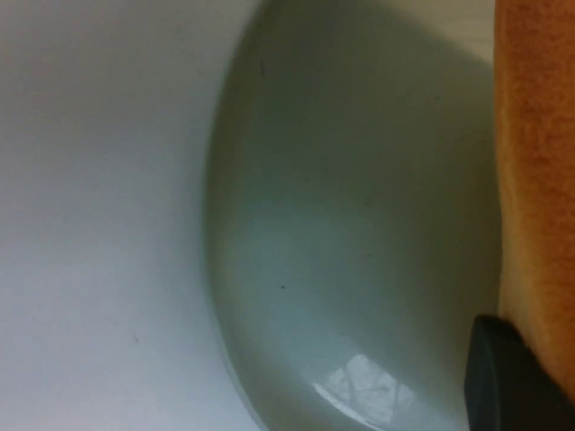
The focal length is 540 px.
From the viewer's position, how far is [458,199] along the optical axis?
17.4 cm

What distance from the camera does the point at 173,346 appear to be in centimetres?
14.9

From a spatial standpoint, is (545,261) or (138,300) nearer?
(545,261)

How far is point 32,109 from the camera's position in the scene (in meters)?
0.133

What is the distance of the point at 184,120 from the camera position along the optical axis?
5.62 inches

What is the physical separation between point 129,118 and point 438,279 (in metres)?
0.106

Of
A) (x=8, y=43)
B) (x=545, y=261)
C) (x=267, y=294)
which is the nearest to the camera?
(x=545, y=261)

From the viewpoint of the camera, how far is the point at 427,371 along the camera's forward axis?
0.571ft

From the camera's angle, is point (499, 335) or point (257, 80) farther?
point (257, 80)

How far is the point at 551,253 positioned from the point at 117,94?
10.5cm

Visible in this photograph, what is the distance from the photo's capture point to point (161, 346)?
14.8 centimetres

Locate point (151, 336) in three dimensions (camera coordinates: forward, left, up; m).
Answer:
(0.147, 0.036, -0.032)

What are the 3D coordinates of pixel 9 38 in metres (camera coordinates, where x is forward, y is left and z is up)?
(0.131, 0.064, 0.041)

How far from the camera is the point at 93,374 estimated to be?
143 mm

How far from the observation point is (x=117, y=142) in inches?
5.44

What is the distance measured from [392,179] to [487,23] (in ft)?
0.184

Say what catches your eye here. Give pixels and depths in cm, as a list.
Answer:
- plate (326,239): 16.0 cm

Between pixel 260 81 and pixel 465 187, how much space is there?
0.248 feet
